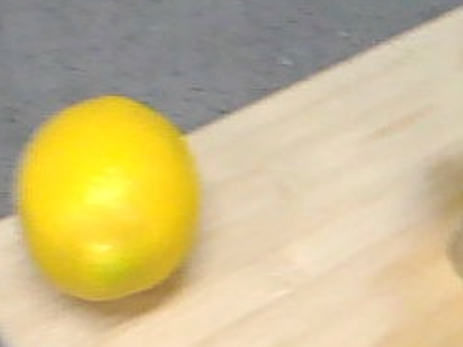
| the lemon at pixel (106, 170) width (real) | 61 millimeters. |
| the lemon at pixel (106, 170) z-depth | 301 millimeters. |
